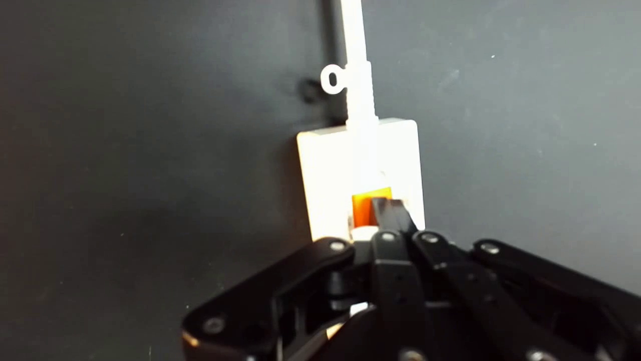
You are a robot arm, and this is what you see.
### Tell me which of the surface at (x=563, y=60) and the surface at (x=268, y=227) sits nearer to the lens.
The surface at (x=268, y=227)

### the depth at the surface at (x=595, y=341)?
9 cm

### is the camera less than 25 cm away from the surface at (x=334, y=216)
Yes

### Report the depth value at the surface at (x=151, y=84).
17 cm

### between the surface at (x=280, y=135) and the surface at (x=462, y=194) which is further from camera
The surface at (x=462, y=194)

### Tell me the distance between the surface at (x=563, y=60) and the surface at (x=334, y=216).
19 cm

